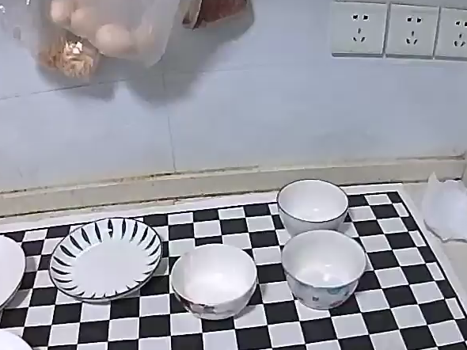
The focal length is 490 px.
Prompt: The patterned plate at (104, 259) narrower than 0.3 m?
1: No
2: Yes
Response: 2

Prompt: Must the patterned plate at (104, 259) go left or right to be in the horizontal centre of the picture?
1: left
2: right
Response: 2

